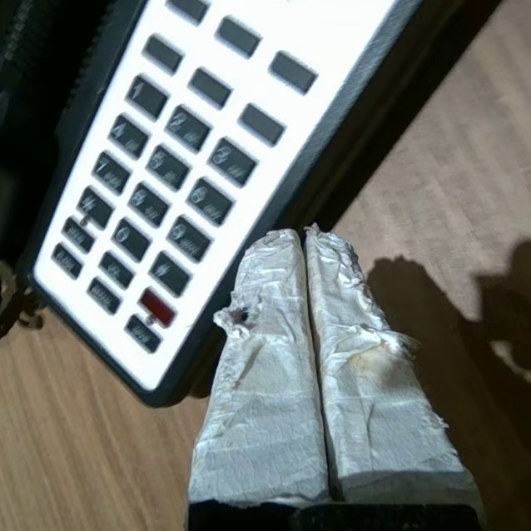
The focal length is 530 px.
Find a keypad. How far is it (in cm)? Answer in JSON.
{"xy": [210, 201], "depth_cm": 17.4}
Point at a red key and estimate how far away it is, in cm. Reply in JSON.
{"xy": [151, 301], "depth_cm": 19.0}
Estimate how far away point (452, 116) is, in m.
0.18
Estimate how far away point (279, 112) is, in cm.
15.9
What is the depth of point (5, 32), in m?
0.16
